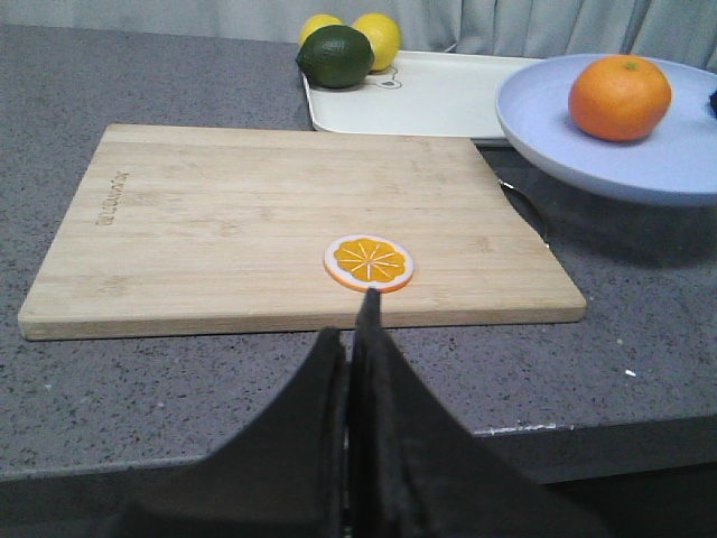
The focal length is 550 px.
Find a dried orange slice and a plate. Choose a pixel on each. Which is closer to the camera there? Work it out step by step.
Dried orange slice: pixel (362, 262), depth ≈ 34.9 cm
Plate: pixel (666, 168), depth ≈ 41.6 cm
Compare the depths: 34.9 < 41.6
Answer: dried orange slice
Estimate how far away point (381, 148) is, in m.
0.495
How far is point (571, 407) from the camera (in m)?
0.298
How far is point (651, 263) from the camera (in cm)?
41.9
